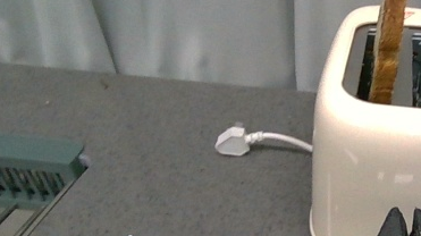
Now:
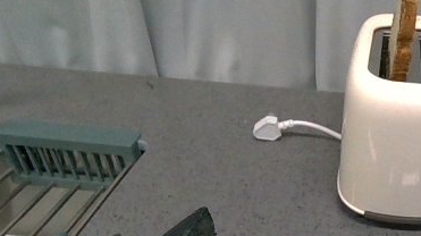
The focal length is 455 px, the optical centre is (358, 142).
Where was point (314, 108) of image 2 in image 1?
[293, 113]
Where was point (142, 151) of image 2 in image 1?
[85, 167]
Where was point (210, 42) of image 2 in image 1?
[173, 34]
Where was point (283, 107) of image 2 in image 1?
[255, 112]
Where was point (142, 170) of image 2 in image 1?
[78, 196]
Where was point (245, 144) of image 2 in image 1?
[206, 160]
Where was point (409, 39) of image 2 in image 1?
[394, 48]
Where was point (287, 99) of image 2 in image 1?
[262, 101]
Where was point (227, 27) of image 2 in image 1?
[191, 17]
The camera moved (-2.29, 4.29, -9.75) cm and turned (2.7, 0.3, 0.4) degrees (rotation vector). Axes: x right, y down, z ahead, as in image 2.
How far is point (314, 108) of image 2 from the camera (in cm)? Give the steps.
In image 1: (293, 113)
Lens distortion: small
Without the rotation = (293, 113) rotated by (-2.7, -0.3, -0.4) degrees = (291, 135)
Disparity in y = 135 - 108 = 27 px
Pixels from centre = 135 - 142 = -7 px
Depth = (focal length * move down - pixels from centre * move ahead) / disparity = (455 * 4.29 - (-7) * (-9.75)) / 27 = (1951.95 - 68.25) / 27 = 1883.7 / 27 = 69.8 cm
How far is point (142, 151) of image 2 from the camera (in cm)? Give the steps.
In image 1: (85, 167)
Lens distortion: small
Without the rotation = (85, 167) rotated by (-2.7, -0.3, -0.4) degrees = (81, 191)
Disparity in x = 81 - 142 = -61 px
Pixels from centre = 81 - 358 = -277 px
Depth = (focal length * move right - pixels from centre * move ahead) / disparity = (455 * (-2.29) - (-277) * (-9.75)) / (-61) = (-1041.95 - 2700.75) / (-61) = -3742.7 / (-61) = 61.4 cm
